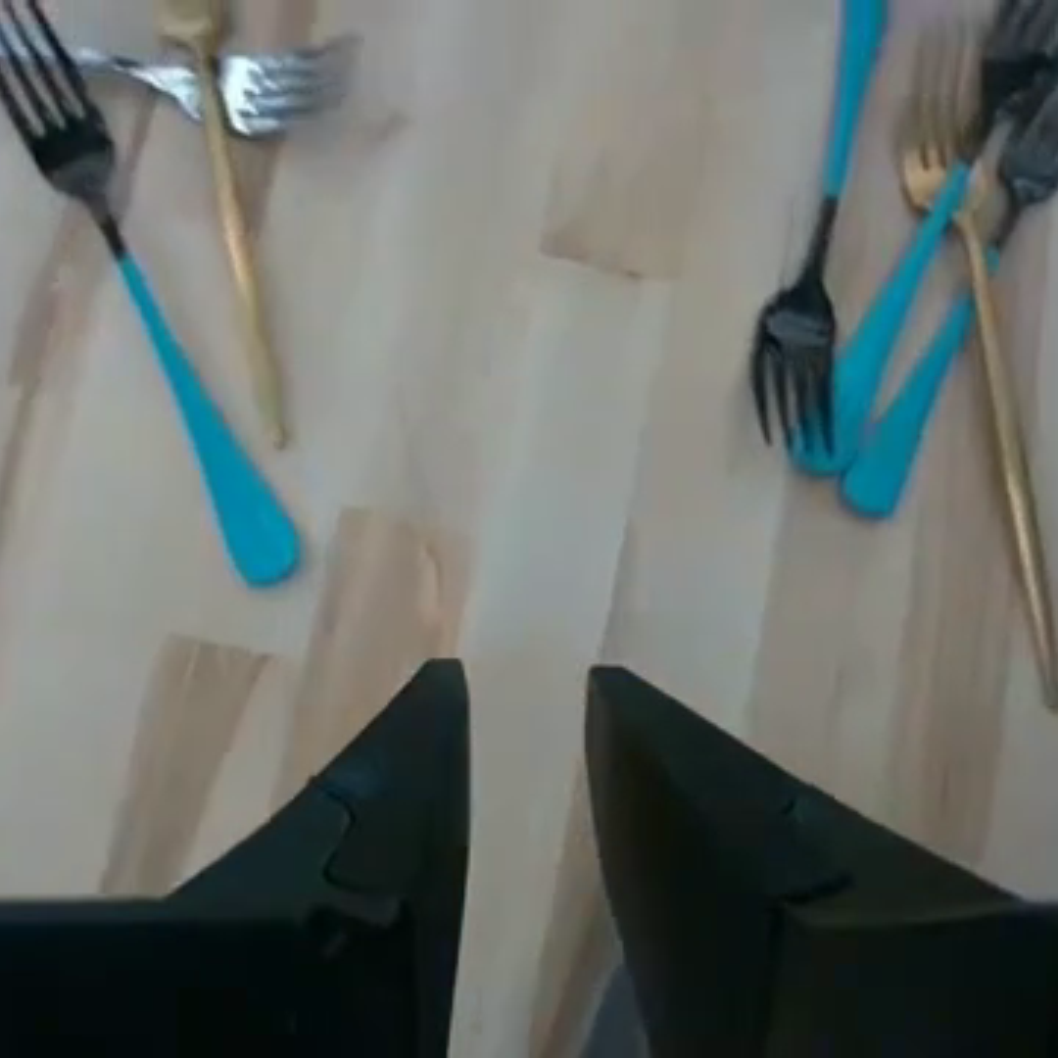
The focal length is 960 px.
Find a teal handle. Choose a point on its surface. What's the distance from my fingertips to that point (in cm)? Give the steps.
Where the fingertips would meet: pixel (531, 706), depth ≈ 11.0 cm
Teal handle: pixel (254, 524), depth ≈ 28.9 cm
Ahead = object depth − fingertip depth = 28.9 − 11.0 = 17.9 cm
Right of the fingertips ≈ -6.7 cm
Down from the fingertips ≈ -2.4 cm
Distance = √(ahead² + right² + down²) = √(17.9² + (-6.7)² + (-2.4)²) = 19.3 cm
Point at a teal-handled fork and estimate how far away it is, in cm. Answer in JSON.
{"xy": [60, 119], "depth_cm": 30.4}
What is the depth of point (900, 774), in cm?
28.7
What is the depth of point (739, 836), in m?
0.07
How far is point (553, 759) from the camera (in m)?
0.28
